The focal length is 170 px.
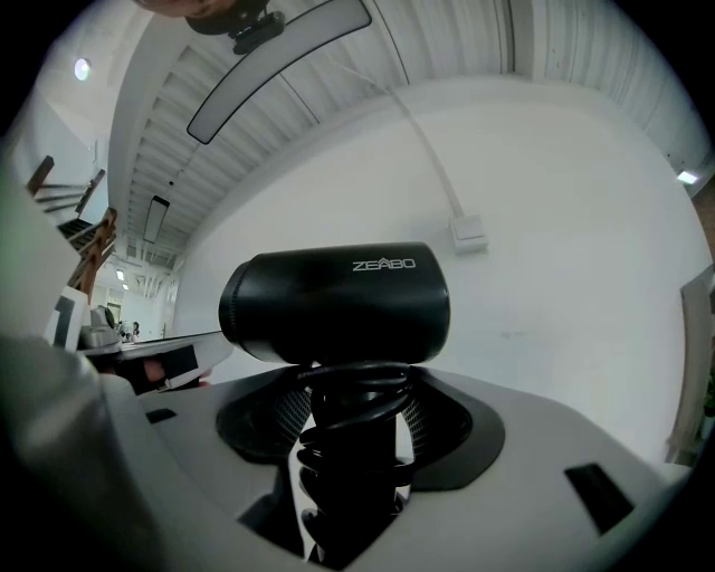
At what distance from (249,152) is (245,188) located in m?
0.336

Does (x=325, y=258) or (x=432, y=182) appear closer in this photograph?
(x=325, y=258)

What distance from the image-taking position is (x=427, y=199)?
0.485 metres

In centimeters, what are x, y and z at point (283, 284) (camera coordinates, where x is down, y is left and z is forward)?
(0.0, 4.1, 8.8)

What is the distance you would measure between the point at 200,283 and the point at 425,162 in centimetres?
189.5

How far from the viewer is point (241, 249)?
93.1 centimetres

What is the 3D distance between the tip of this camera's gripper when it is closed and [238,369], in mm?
941

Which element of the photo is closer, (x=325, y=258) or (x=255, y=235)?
(x=325, y=258)

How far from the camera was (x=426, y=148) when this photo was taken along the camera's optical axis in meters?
0.528

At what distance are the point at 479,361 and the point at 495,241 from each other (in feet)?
1.031

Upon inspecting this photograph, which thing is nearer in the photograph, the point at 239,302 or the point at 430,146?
the point at 239,302

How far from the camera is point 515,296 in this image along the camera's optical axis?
330 millimetres

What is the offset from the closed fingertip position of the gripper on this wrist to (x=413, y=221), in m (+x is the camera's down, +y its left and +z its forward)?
(-0.248, -0.179, 0.382)

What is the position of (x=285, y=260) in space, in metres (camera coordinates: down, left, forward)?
(-0.014, 0.044, 0.097)

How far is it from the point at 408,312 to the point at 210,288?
5.031 feet

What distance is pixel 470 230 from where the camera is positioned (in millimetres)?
370

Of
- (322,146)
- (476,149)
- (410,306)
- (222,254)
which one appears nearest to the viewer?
(410,306)

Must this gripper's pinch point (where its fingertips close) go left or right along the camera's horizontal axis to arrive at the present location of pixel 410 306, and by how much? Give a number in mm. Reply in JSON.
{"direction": "right", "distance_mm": 33}

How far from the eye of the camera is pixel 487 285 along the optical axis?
14.44 inches

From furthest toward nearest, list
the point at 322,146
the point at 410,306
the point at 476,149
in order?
the point at 322,146
the point at 476,149
the point at 410,306

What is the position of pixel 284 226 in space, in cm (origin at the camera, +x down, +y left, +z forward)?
(-28.9, 36.4, 76.9)

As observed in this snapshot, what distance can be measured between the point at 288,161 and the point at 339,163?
0.529 m

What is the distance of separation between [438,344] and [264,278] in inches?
4.20

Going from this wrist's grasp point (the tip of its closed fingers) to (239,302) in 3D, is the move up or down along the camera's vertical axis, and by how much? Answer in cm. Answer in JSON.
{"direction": "up", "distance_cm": 4.3}

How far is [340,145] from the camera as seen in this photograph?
2.479 ft

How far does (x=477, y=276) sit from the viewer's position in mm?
382

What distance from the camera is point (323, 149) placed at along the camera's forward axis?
0.816m
